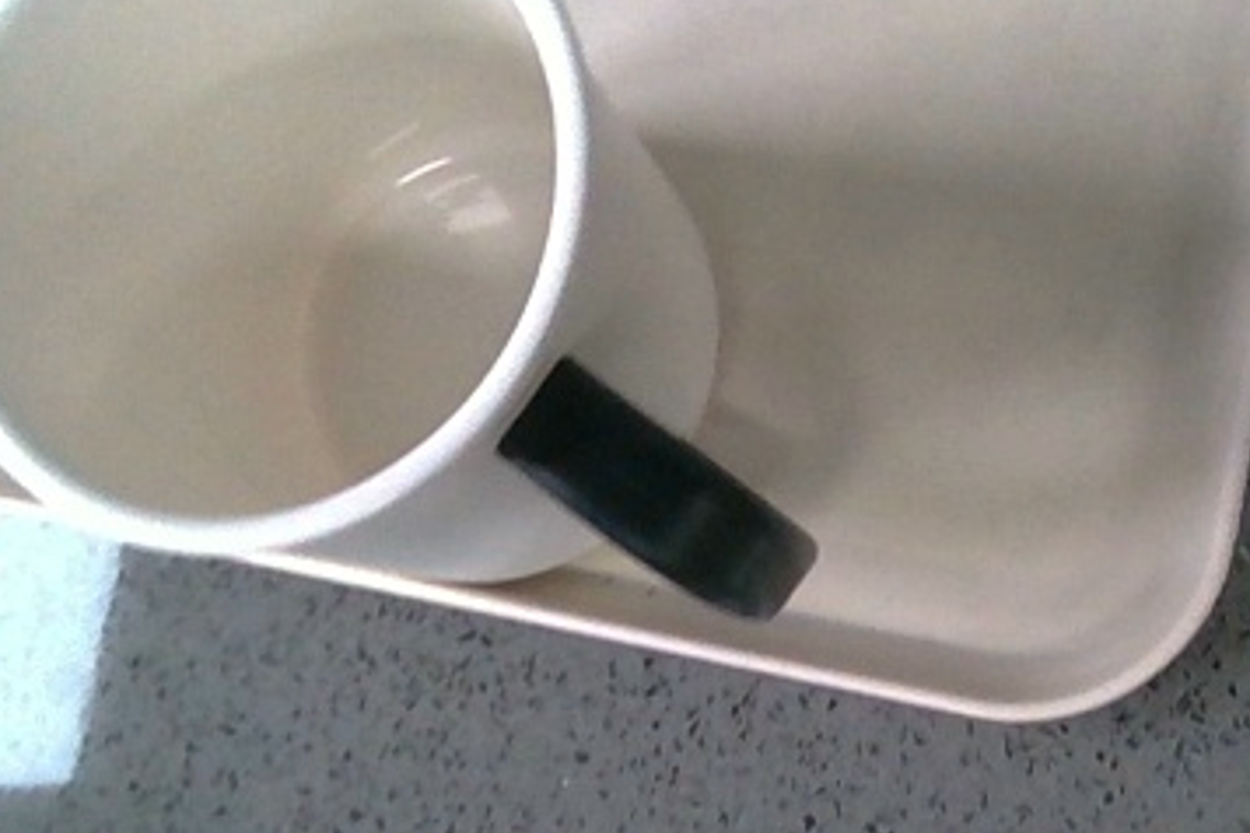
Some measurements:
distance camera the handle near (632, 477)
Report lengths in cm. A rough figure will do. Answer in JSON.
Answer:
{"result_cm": 18}
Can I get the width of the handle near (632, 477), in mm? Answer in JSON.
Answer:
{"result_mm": 16}
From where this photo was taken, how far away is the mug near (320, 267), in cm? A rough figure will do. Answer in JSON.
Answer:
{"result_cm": 26}
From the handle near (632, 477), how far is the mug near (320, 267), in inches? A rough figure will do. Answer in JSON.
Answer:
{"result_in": 5}
